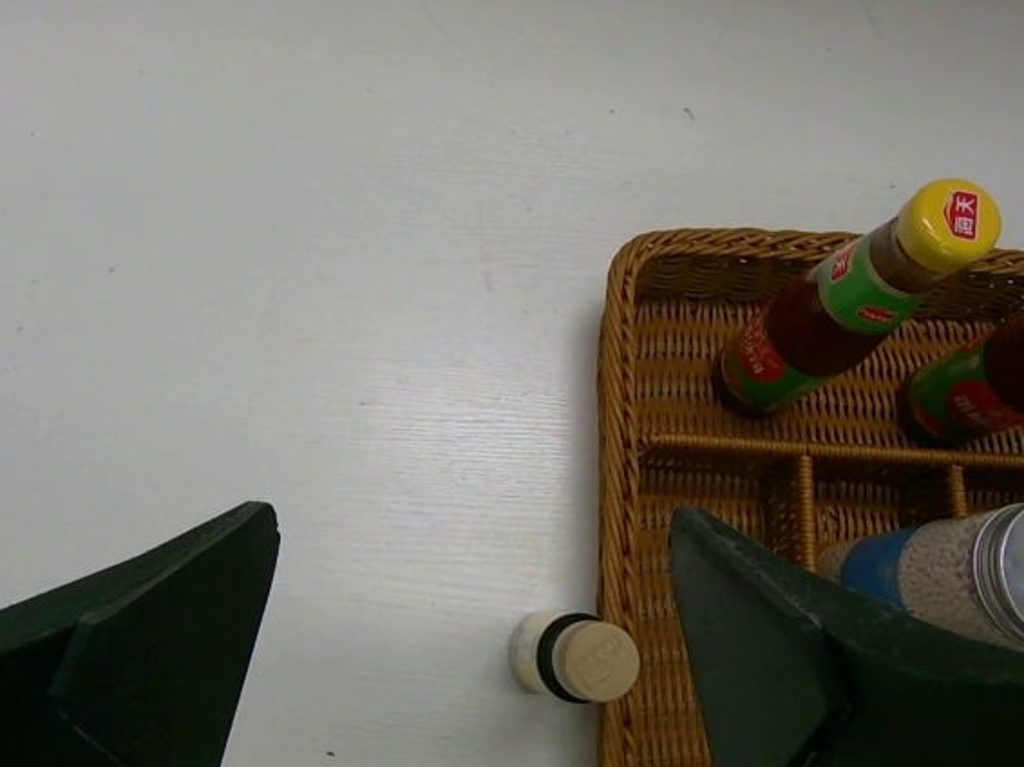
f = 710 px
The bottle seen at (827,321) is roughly 4.2 cm across.
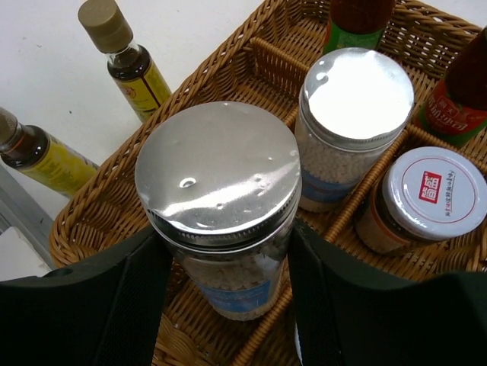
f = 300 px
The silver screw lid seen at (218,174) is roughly 5.3 cm across.
